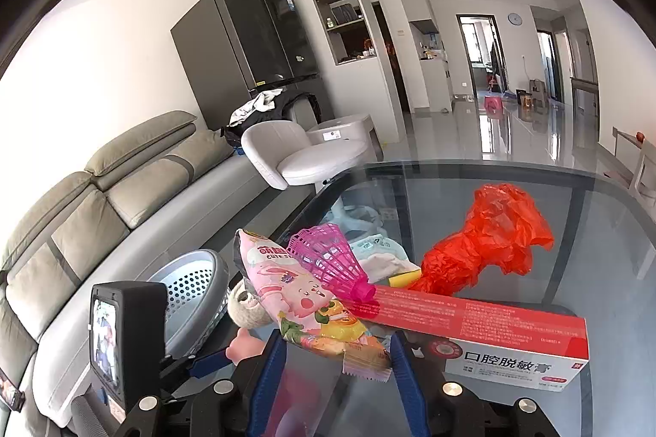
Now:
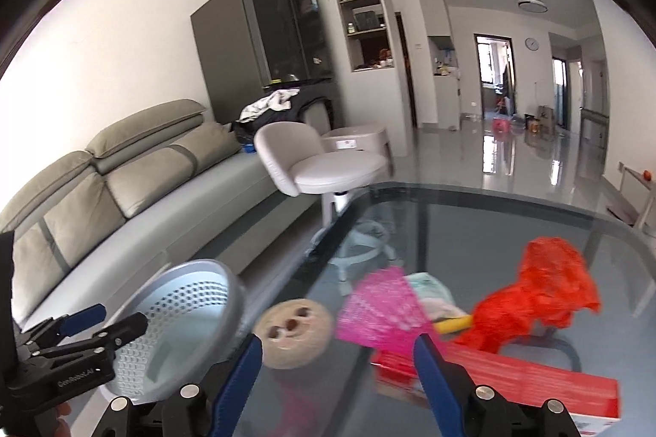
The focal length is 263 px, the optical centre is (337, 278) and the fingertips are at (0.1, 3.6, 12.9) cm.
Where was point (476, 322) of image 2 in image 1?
[423, 271]
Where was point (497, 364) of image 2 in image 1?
[429, 301]
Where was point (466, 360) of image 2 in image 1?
[400, 299]
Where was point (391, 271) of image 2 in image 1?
[323, 228]
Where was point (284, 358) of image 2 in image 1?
[251, 316]
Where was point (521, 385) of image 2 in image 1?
[457, 321]
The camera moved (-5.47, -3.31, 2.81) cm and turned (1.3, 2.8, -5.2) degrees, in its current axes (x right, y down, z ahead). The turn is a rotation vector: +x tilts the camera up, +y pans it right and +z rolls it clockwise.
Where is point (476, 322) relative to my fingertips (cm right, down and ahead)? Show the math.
Match in image 1: (423, 271)
Lens distortion: too large to triangulate
Depth ~ 20.7 cm
Right of the camera ~ 12.3 cm
Down from the camera ~ 3.9 cm
Offset = (right, down, depth) - fingertips = (12.3, 3.9, 20.7) - (0.1, 3.6, 12.9) = (12.2, 0.3, 7.8) cm
Between the fingers? no
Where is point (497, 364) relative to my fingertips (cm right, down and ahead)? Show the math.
Match in image 1: (429, 301)
Lens distortion: too large to triangulate
Depth ~ 14.8 cm
Right of the camera ~ 10.9 cm
Down from the camera ~ 5.9 cm
Offset = (right, down, depth) - fingertips = (10.9, 5.9, 14.8) - (0.1, 3.6, 12.9) = (10.8, 2.3, 1.9) cm
Between the fingers? no
